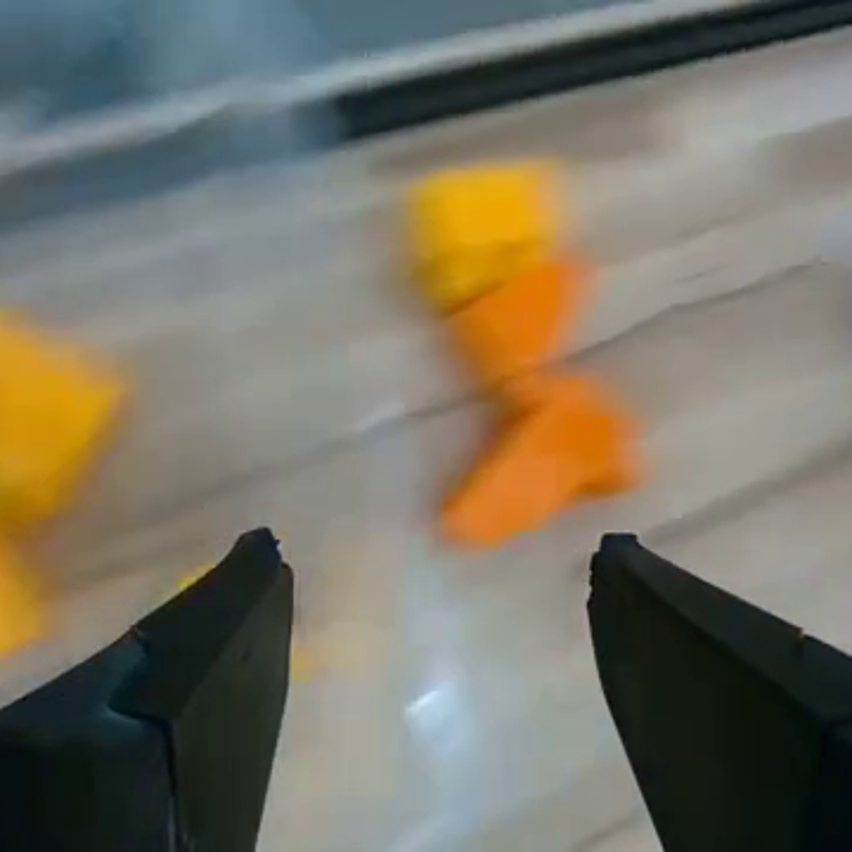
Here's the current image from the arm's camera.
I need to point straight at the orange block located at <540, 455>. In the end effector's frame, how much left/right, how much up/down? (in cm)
6cm right / 7cm down
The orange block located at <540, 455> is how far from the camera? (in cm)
About 34cm
